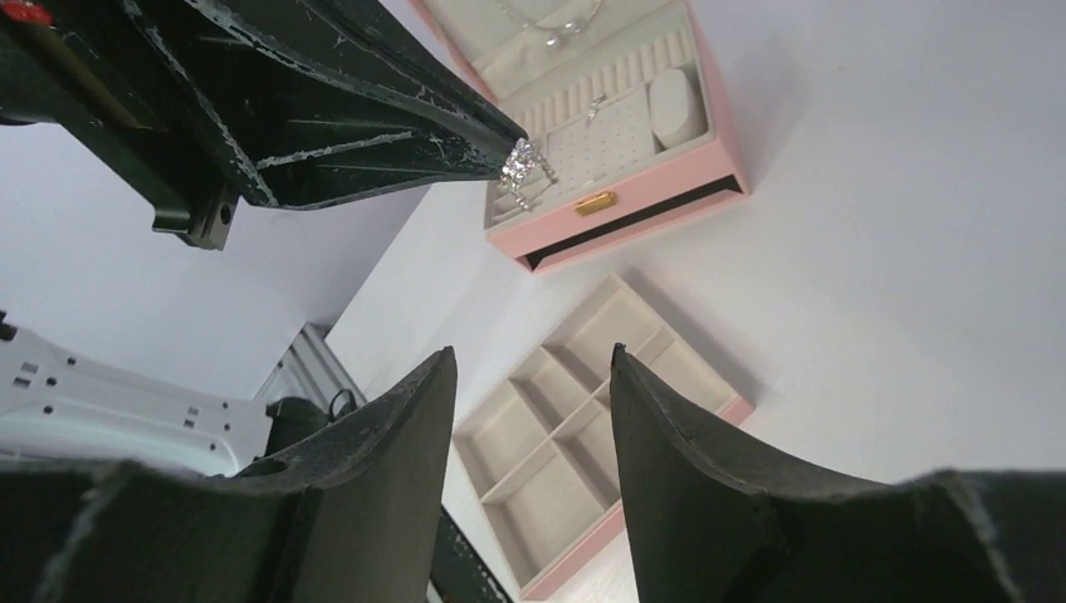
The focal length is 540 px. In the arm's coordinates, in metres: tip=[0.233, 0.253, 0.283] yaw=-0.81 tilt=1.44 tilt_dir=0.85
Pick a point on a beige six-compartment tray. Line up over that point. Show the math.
Beige six-compartment tray: at (534, 440)
Going straight down, the gripper lands at: (785, 502)
Offset right in the picture ≈ -0.196 m
Offset up in the picture ≈ 0.072 m
Picture right, in the arm's axes = (cos(yaw), sin(yaw)) = (cos(-0.81), sin(-0.81)) = (0.689, -0.724)
Picture up, in the arm's axes = (-sin(yaw), cos(yaw)) = (0.724, 0.689)
Move = offset right * picture right + offset up * picture up = -0.196 * (0.689, -0.724) + 0.072 * (0.724, 0.689) = (-0.083, 0.192) m
Goal = tip + move = (0.233, 0.253) + (-0.083, 0.192) = (0.150, 0.445) m
Length of the move = sqrt((-0.083)^2 + 0.192^2) = 0.209 m
Lined up before the move (within 0.02 m)? 0.209 >= 0.02, so no
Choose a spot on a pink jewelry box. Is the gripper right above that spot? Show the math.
Pink jewelry box: at (637, 185)
Going straight down, the gripper lands at: (785, 502)
Offset right in the picture ≈ -0.049 m
Offset up in the picture ≈ 0.248 m
Picture right, in the arm's axes = (cos(yaw), sin(yaw)) = (cos(-0.81), sin(-0.81)) = (0.689, -0.724)
Picture up, in the arm's axes = (-sin(yaw), cos(yaw)) = (0.724, 0.689)
Move = offset right * picture right + offset up * picture up = -0.049 * (0.689, -0.724) + 0.248 * (0.724, 0.689) = (0.146, 0.206) m
Goal = tip + move = (0.233, 0.253) + (0.146, 0.206) = (0.379, 0.459) m
Length of the move = sqrt(0.146^2 + 0.206^2) = 0.252 m
Lined up (within 0.02 m)? 0.252 >= 0.02, so no
